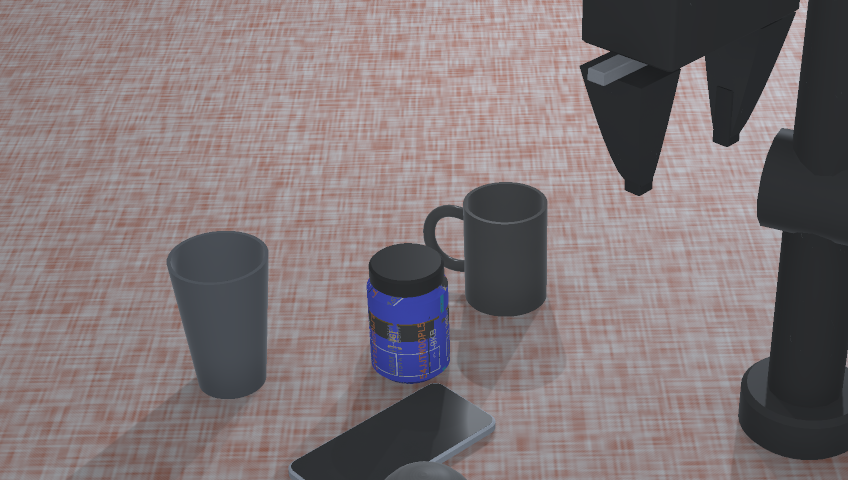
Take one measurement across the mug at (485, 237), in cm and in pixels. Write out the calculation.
True span ≈ 10.3 cm
Edge pixels: (485, 185), (485, 312)
Span in the image = 312 - 185 = 127 px
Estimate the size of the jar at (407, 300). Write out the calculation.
True span ≈ 10.5 cm
Edge pixels: (406, 243), (410, 383)
Span in the image = √((410 - 406)² + (383 - 243)²) = 140 px
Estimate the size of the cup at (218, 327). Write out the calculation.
True span ≈ 12.6 cm
Edge pixels: (218, 231), (218, 398)
Span in the image = 398 - 231 = 167 px
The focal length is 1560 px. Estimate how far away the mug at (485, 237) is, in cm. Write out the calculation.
Distance = focal length · true span / span in the image = 1560 · 10.3 / 127 = 126.5 cm
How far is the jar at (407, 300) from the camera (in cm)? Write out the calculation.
Distance = focal length · true span / span in the image = 1560 · 10.5 / 140 = 117.0 cm
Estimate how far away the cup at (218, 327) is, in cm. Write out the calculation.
Distance = focal length · true span / span in the image = 1560 · 12.6 / 167 = 117.7 cm
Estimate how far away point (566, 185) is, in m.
1.434
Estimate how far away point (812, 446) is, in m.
1.079
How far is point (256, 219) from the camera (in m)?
1.400
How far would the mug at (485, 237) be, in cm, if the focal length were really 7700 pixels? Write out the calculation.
Distance = focal length · true span / span in the image = 7700 · 10.3 / 127 = 624.5 cm
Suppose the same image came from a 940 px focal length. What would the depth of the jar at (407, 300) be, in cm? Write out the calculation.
Distance = focal length · true span / span in the image = 940 · 10.5 / 140 = 70.5 cm
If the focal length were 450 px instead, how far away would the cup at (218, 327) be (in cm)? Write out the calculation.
Distance = focal length · true span / span in the image = 450 · 12.6 / 167 = 34.0 cm
